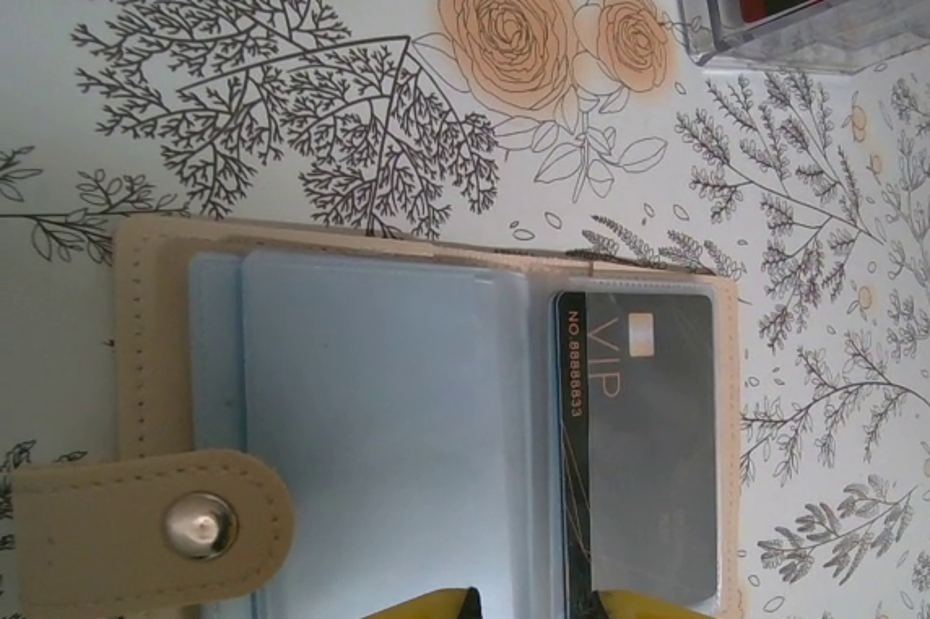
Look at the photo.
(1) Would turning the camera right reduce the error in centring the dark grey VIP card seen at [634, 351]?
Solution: Yes
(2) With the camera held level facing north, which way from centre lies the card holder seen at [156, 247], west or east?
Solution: West
